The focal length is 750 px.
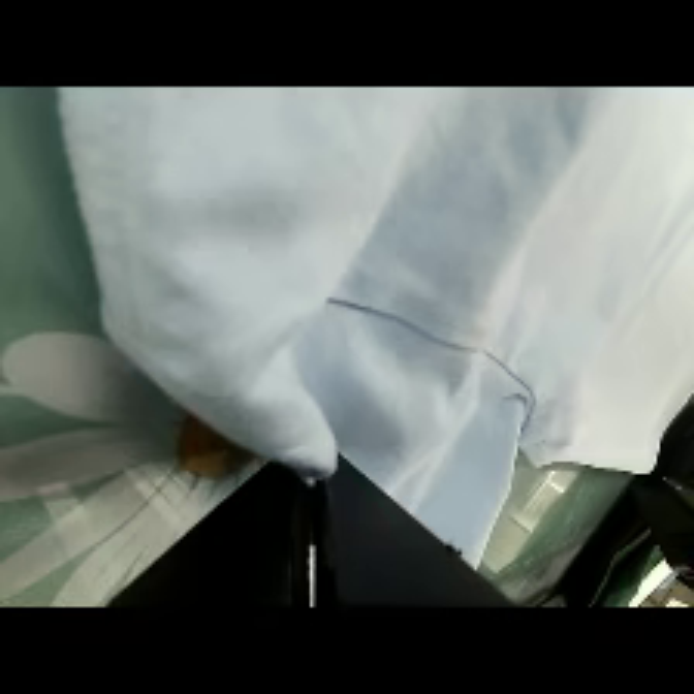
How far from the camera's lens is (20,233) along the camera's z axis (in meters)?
0.096
